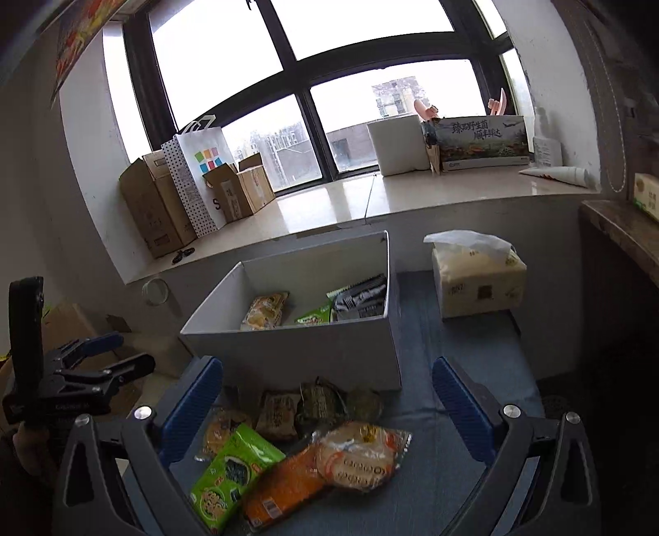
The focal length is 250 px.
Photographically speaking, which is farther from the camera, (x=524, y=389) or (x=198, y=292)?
(x=198, y=292)

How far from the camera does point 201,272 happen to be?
613 millimetres

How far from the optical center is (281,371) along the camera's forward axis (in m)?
0.302

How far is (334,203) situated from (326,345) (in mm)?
440

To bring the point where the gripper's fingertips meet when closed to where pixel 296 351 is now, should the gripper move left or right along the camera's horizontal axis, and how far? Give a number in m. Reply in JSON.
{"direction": "left", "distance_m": 0.032}

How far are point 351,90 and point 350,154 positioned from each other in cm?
26.9

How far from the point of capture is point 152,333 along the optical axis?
2.870ft

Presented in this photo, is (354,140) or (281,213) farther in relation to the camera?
(354,140)

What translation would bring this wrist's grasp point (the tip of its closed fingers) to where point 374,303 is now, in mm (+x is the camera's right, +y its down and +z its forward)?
(54, -17, 148)

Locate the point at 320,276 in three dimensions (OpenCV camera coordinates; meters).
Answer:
(-0.008, -0.015, 0.452)

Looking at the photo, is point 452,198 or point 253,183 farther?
point 253,183

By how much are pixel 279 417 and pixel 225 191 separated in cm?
78.8

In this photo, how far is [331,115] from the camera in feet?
2.712

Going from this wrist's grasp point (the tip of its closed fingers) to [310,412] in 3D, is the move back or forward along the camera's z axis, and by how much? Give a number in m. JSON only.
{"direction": "forward", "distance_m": 0.133}

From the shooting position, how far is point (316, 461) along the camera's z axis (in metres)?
0.208

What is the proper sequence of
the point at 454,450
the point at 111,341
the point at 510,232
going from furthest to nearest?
the point at 510,232, the point at 111,341, the point at 454,450

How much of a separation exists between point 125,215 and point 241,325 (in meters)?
0.833

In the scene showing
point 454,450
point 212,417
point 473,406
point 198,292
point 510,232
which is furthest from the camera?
point 198,292

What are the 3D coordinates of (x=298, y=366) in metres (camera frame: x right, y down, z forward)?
(-0.031, 0.096, 0.289)

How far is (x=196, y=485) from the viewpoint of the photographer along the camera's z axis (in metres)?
0.204

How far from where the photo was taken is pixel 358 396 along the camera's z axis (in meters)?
0.263

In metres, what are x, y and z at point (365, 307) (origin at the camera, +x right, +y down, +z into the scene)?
(0.044, 0.024, 0.276)

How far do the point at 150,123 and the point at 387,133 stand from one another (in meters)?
1.143

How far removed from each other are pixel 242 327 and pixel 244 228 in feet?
1.243

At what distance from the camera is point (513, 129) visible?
18.47 inches

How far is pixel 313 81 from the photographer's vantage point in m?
0.732

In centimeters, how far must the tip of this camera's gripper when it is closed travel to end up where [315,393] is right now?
17.3
